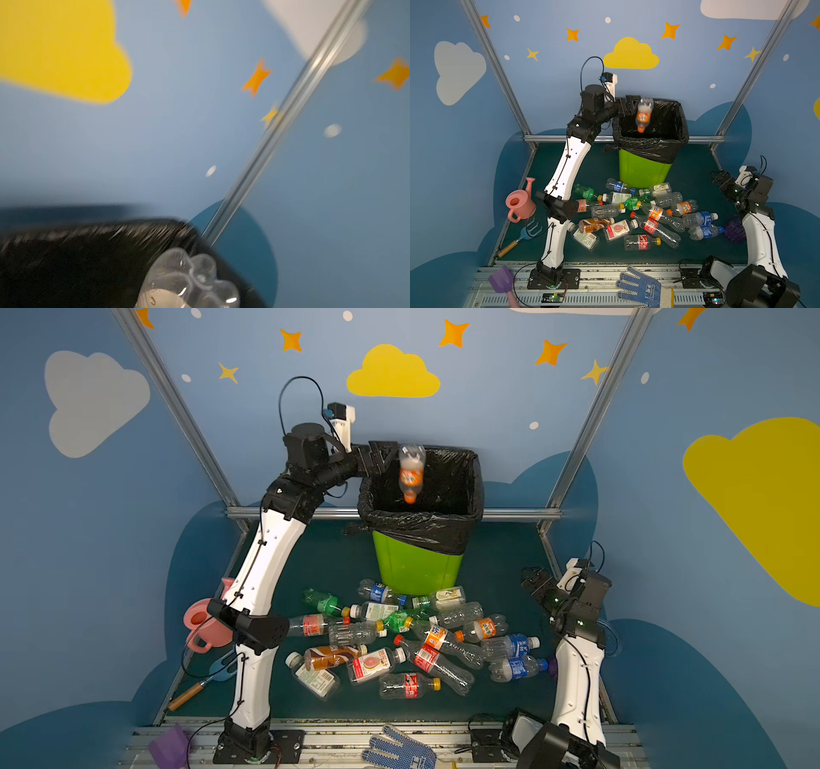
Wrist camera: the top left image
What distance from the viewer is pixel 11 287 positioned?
0.208 meters

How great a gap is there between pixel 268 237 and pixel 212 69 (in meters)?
0.451

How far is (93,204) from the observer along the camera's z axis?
35.6 centimetres

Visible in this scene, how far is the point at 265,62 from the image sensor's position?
0.492 metres

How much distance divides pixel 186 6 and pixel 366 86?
1.426 ft

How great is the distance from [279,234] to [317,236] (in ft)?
0.282

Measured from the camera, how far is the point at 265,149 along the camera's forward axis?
26.26 inches

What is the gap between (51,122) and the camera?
0.816 feet

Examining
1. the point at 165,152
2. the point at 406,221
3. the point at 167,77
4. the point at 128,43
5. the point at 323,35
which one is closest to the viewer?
the point at 128,43

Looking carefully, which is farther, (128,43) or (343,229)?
(343,229)

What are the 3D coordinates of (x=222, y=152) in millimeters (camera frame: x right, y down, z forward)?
(32, 2, 556)

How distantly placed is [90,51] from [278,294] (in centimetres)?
67.2

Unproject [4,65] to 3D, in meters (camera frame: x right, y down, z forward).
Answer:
(-0.169, -0.070, 0.197)

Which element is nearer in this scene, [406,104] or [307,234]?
[406,104]

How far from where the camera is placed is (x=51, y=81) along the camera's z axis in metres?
0.232

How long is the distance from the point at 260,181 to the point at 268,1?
1.268 ft

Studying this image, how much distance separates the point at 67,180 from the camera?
0.973 feet

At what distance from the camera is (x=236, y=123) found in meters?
0.536

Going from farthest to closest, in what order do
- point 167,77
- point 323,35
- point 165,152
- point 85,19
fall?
1. point 323,35
2. point 165,152
3. point 167,77
4. point 85,19

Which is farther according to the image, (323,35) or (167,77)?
(323,35)

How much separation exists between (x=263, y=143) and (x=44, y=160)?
51.2cm

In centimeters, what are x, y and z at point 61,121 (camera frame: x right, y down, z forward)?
(-15.6, -3.3, 25.7)

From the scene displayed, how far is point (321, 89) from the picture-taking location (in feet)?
2.063
